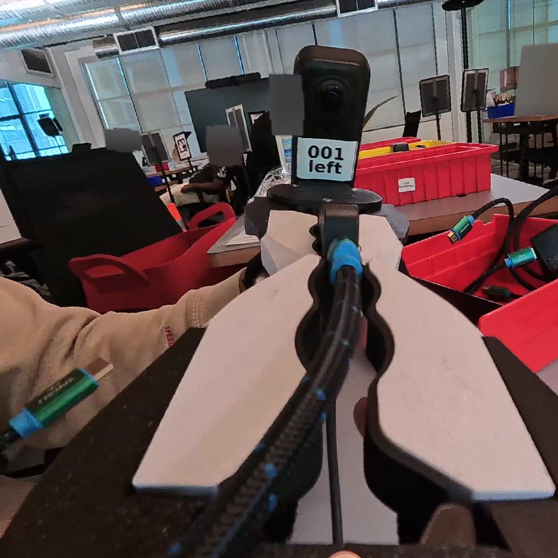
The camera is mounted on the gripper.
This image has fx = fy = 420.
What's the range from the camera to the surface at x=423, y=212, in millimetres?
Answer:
863 mm
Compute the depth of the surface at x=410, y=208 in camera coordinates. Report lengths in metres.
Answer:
0.921 m
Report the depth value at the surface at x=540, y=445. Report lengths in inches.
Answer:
2.5 in
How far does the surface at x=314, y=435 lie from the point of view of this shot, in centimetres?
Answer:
7.3 cm
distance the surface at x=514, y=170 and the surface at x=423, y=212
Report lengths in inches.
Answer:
169.6 in
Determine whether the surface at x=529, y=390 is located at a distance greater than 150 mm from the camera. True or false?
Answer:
False
